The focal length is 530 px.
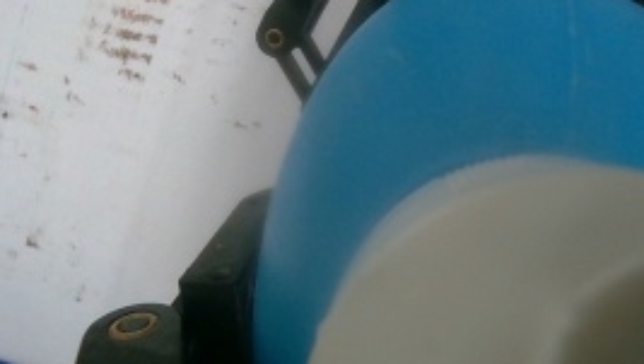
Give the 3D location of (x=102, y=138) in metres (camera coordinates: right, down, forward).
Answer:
(-0.127, -0.025, 0.325)

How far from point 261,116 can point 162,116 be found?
0.058 m

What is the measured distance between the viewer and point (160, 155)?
32.1 cm

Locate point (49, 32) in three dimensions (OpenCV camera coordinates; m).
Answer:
(-0.155, -0.086, 0.323)

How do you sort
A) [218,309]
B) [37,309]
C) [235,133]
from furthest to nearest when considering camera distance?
[37,309]
[235,133]
[218,309]

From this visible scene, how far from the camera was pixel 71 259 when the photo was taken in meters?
0.333

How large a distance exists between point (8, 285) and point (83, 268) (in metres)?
0.047

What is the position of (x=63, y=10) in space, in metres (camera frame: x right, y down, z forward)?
(-0.146, -0.098, 0.321)

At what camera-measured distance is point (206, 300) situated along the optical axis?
8.3 centimetres

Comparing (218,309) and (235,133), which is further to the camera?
(235,133)

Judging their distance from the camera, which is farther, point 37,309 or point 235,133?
point 37,309

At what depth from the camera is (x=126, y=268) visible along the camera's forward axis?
329 millimetres

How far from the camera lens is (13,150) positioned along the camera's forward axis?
33.2 cm

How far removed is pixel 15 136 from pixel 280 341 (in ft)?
1.016

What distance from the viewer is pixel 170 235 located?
1.065 feet

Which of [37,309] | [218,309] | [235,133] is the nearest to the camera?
[218,309]

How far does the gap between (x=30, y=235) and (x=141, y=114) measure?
0.100 meters

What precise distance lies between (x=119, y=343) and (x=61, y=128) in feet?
0.925

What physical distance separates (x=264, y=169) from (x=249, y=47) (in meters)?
0.071

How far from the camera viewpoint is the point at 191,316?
84 millimetres

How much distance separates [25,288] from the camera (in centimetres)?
33.8

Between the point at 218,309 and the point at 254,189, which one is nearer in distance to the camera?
the point at 218,309

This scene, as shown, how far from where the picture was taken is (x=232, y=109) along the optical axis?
0.314 meters
